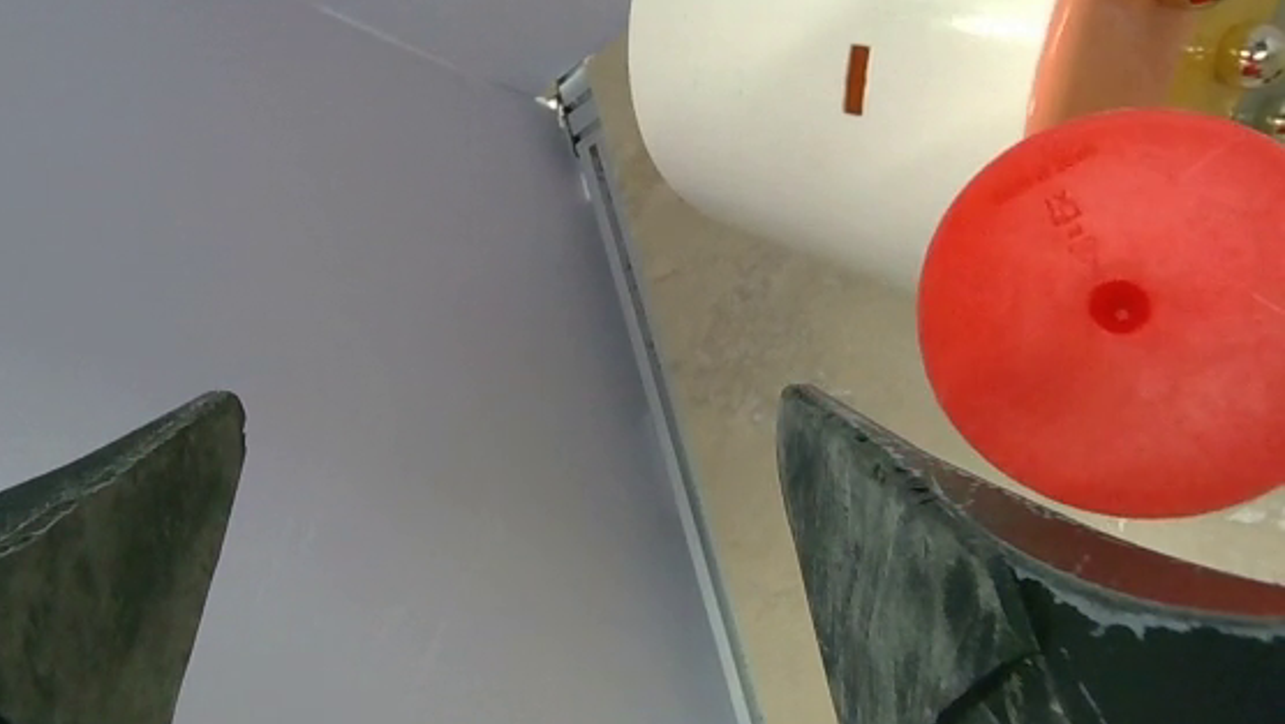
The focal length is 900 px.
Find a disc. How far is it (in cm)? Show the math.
Position in the image: (1103, 278)
Edges: (1101, 114), (1101, 512)
Apparent span = 512 - 114 = 398 px
Physical span ≈ 7.4 cm
Distance from the camera = focal length * physical span / apparent span = 900 * 7.4 / 398 = 16.7 cm
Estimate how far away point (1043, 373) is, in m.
0.173
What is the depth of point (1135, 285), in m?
0.164
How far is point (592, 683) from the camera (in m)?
0.513
